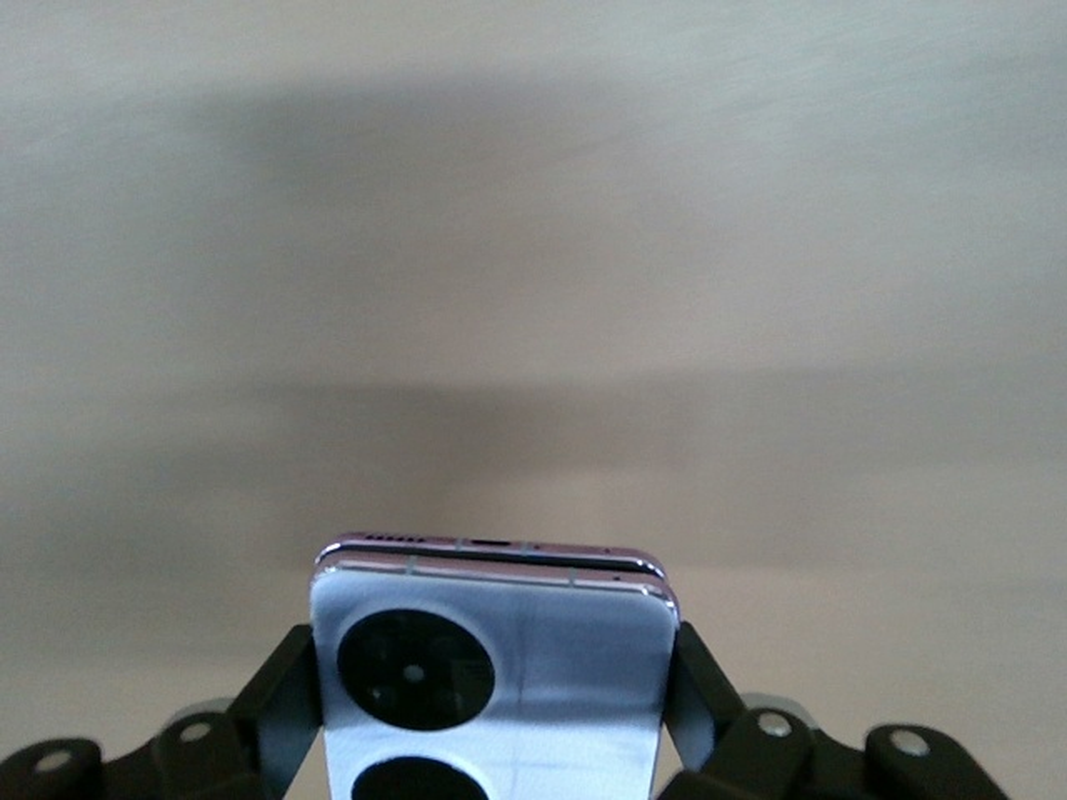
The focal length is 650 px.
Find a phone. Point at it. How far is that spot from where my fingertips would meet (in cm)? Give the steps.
Where the fingertips would meet: at (494, 637), depth ≈ 16.4 cm
Phone: at (484, 679), depth ≈ 13.1 cm
Ahead = object depth - fingertip depth = 13.1 - 16.4 = -3.3 cm
Right of the fingertips ≈ 0.0 cm
Down from the fingertips ≈ -0.3 cm
Distance = √(ahead² + right² + down²) = √((-3.3)² + 0.0² + (-0.3)²) = 3.3 cm
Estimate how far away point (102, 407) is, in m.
0.26
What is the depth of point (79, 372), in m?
0.25
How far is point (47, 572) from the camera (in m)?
0.30
